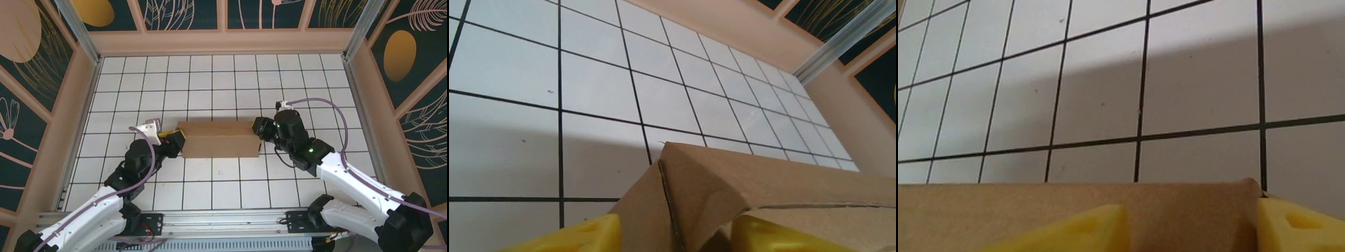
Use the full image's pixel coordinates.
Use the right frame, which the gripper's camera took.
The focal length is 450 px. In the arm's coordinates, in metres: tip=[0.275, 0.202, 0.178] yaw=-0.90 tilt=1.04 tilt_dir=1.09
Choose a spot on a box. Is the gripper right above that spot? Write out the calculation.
Box: pixel (990, 216)
Spot straight below the gripper: (1199, 228)
Error right in the picture ≈ -0.081 m
Error up in the picture ≈ 0.008 m
Picture right, in the arm's axes = (cos(yaw), sin(yaw)) = (cos(-0.90), sin(-0.90)) = (0.622, -0.783)
Picture up, in the arm's axes = (-sin(yaw), cos(yaw)) = (0.783, 0.622)
Move = error right × picture right + error up × picture up = -0.081 × (0.622, -0.783) + 0.008 × (0.783, 0.622) = (-0.044, 0.068) m
Goal = tip + move = (0.275, 0.202) + (-0.044, 0.068) = (0.231, 0.270) m
Distance to move = √((-0.044)² + 0.068²) = 0.081 m
Lined up (within 0.02 m)? 0.081 ≥ 0.02, so no
